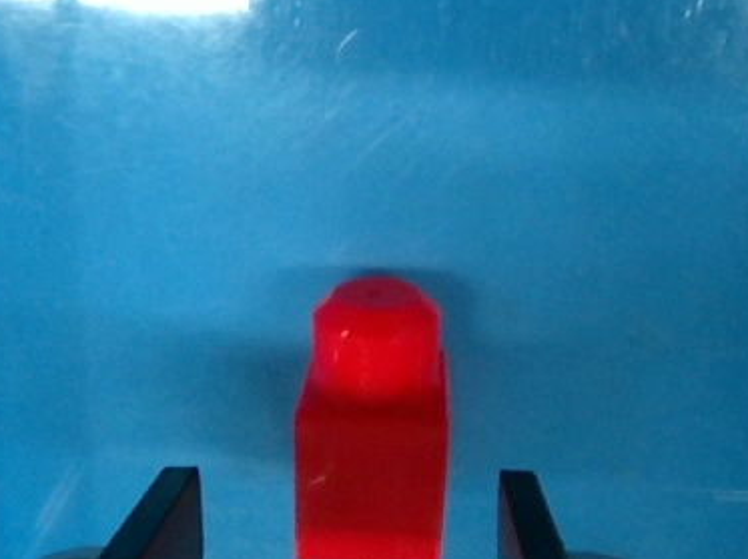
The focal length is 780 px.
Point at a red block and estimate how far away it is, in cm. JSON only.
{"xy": [374, 399], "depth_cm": 15.6}
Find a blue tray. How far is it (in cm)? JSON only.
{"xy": [632, 53], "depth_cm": 15.9}
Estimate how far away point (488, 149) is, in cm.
16.6
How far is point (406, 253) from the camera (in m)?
0.175
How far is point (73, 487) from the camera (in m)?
0.198
